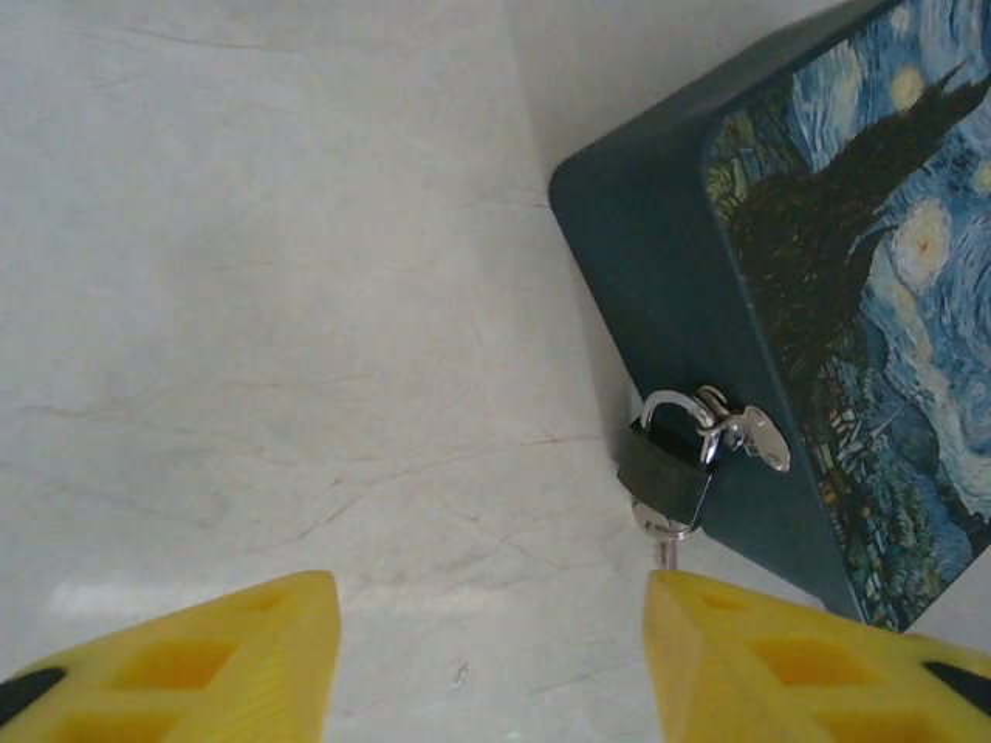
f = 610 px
Q1. Would a sideways shift to the camera's right take the gripper away from or toward the small dark padlock at [669, 465]?
A1. toward

Q2. From the camera's view, which side of the gripper, right or left, is opposite the side the small dark padlock at [669, 465] is on?
A2. left

